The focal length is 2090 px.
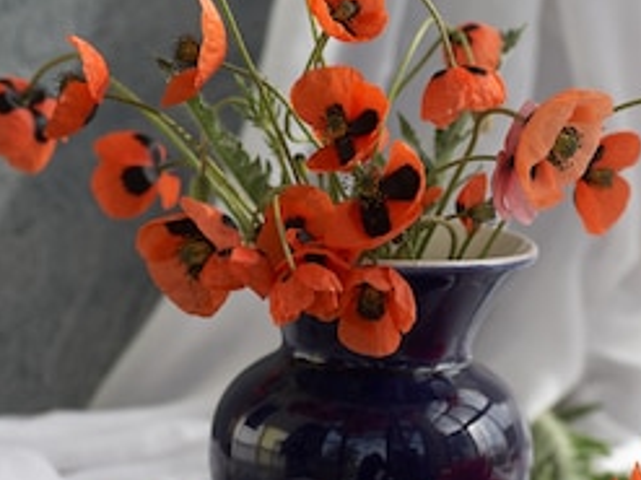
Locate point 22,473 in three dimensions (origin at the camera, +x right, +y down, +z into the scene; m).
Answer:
(-0.22, 0.17, 1.55)

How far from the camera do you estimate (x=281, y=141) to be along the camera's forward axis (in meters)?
1.26

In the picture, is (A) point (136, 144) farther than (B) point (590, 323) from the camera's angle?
No

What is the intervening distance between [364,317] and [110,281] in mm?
686

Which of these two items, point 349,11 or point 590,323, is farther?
point 590,323

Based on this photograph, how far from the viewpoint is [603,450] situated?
5.52ft

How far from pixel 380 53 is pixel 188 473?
396mm

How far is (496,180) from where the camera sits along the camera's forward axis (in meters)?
1.18

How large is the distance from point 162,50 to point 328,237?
2.20 ft

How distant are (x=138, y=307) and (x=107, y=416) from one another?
0.47 feet

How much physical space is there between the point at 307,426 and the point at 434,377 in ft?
0.29

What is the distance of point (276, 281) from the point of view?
1.18 meters

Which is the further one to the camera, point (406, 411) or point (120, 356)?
point (120, 356)

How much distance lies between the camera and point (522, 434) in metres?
1.32

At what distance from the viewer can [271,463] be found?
127 cm

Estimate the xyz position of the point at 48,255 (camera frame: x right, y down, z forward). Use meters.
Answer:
(-0.24, 0.01, 1.82)

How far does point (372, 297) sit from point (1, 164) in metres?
0.70

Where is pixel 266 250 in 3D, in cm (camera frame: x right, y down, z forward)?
(-3, 1, 119)

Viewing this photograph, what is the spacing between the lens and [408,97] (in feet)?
5.82

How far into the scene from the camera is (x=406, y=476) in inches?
49.3

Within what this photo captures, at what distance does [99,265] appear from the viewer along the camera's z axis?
6.01 ft
